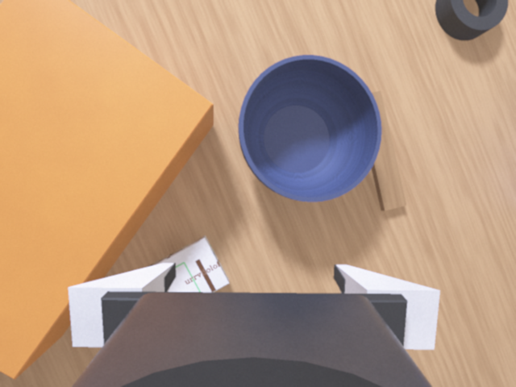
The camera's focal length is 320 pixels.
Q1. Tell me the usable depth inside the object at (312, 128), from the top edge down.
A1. around 0.042 m

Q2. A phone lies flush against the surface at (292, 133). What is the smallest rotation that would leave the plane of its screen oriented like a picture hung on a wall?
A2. around 90 deg

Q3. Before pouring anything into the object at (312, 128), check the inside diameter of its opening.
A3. around 0.095 m

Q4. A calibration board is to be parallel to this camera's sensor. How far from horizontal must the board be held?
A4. around 8 deg

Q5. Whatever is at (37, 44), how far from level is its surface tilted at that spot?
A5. around 0 deg

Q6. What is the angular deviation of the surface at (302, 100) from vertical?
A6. around 51 deg

